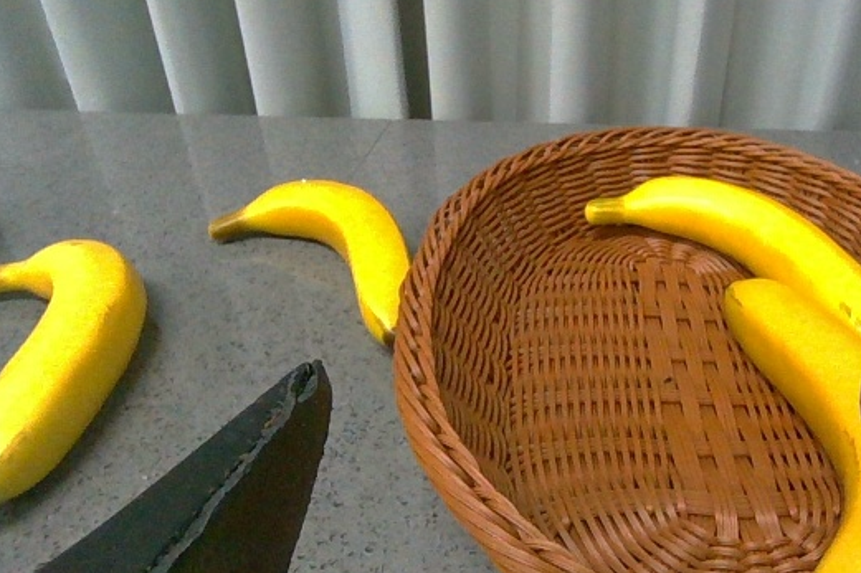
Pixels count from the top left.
Assuming x increases rightward, does the basket seen at (590, 418) have a larger x-coordinate than the image's centre pixel? Answer: yes
Pushing the basket seen at (590, 418) rightward: does that bring it nearer the image centre? Answer: no
Turning the picture 90 degrees anticlockwise into portrait, which half would hold the banana seen at (53, 385), the bottom or top? Answer: bottom
